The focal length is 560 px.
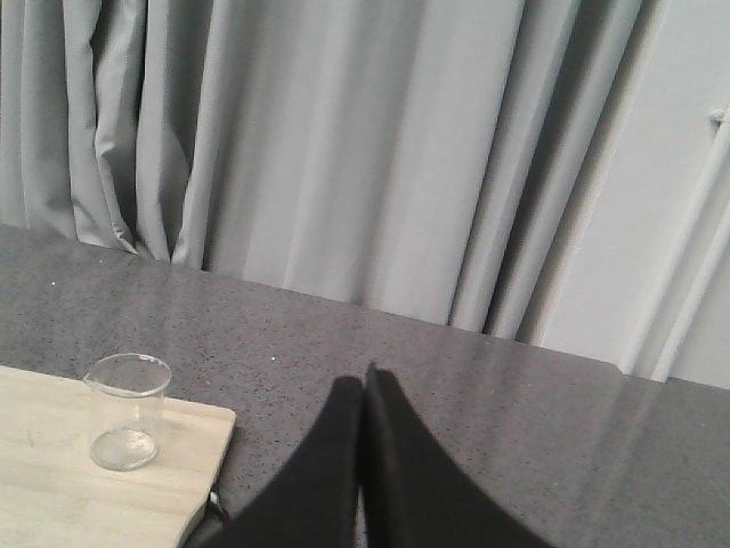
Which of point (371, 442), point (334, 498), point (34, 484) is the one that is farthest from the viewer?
point (34, 484)

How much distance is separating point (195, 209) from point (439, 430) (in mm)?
420

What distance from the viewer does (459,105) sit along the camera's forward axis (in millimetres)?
689

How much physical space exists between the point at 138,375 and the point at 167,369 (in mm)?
18

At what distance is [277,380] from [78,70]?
44.1 cm

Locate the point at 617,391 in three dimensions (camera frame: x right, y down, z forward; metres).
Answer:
(0.313, 0.162, 0.708)

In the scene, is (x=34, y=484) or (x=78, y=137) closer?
(x=34, y=484)

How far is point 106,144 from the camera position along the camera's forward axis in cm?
68.6

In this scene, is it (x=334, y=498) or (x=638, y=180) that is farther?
(x=638, y=180)

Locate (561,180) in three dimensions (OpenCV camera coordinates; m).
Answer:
(0.248, -0.104, 0.722)

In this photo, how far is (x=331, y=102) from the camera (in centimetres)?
68.4

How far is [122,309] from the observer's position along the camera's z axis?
2.000 feet

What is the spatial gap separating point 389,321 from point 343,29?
36.7 cm

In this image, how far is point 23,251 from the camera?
68.6 cm

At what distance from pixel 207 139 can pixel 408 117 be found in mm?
254

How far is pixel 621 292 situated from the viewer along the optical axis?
75.6cm

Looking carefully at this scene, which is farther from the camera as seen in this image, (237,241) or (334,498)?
(237,241)

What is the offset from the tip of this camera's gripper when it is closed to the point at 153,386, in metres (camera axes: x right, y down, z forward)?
(-0.141, 0.049, 0.250)

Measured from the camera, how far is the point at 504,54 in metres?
0.66

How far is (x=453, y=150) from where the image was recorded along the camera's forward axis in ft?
2.31

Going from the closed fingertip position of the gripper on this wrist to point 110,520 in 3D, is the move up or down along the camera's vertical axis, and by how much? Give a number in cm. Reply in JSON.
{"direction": "down", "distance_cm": 12.0}

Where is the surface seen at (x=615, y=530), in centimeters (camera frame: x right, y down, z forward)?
(19.9, 21.7, 45.6)

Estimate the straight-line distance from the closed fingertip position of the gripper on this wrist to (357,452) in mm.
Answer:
31

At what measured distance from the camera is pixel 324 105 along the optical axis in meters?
0.69

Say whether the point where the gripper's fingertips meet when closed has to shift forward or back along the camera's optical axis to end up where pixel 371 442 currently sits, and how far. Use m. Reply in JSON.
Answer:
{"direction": "back", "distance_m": 0.025}

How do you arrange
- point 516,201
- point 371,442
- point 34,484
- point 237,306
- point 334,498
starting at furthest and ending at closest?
point 516,201
point 237,306
point 34,484
point 371,442
point 334,498
